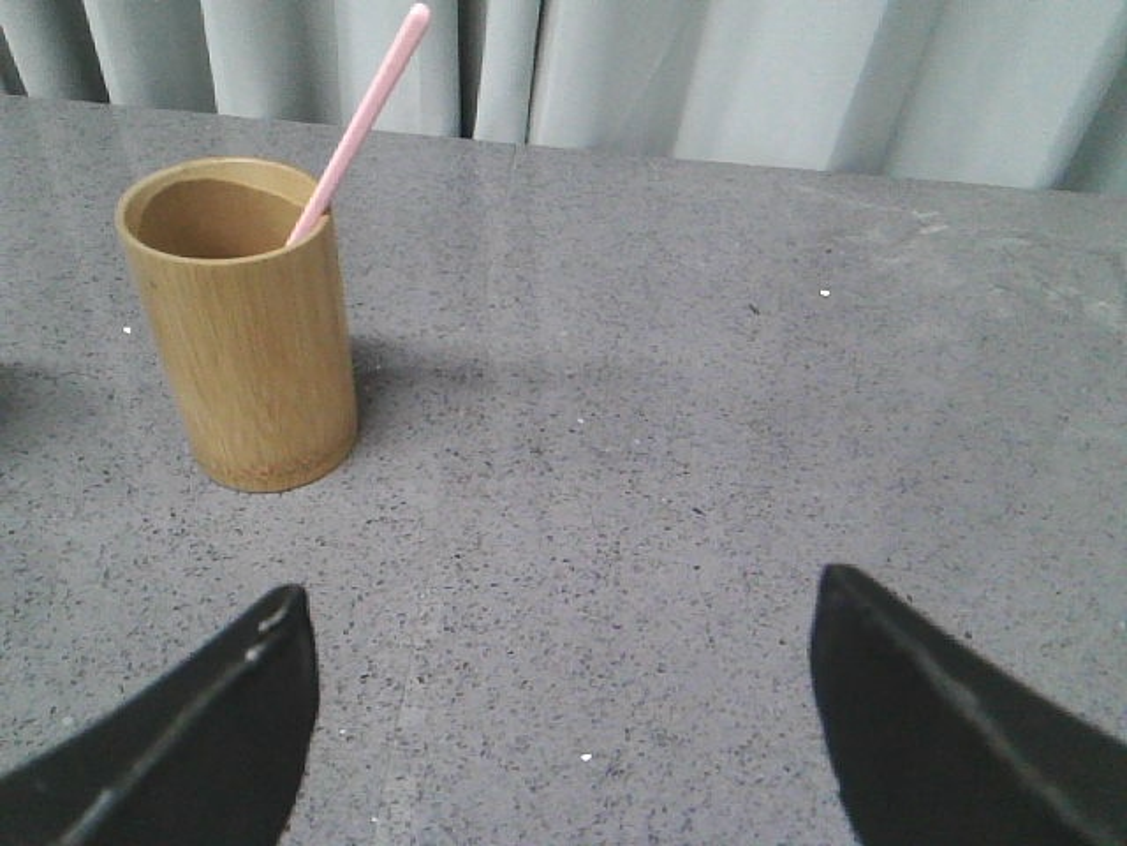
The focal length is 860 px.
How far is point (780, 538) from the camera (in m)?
0.41
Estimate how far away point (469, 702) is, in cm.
33.8
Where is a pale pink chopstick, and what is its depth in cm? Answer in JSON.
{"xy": [361, 122], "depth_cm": 31.9}
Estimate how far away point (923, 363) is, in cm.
51.6
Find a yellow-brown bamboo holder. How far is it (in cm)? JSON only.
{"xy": [243, 326], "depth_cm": 33.5}
